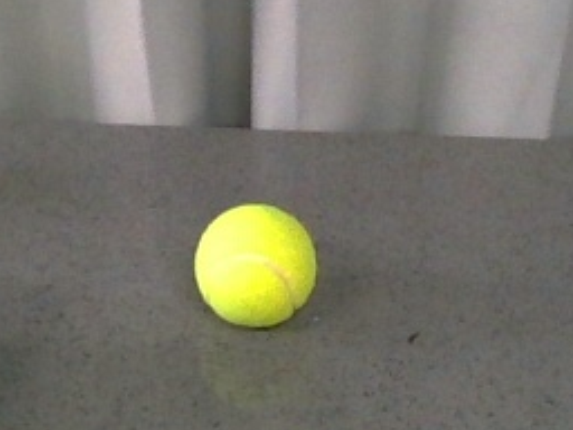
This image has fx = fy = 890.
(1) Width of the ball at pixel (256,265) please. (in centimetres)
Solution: Best guess: 6.6 centimeters.
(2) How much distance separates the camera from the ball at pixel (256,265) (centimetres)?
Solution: Approximately 47.1 centimeters.
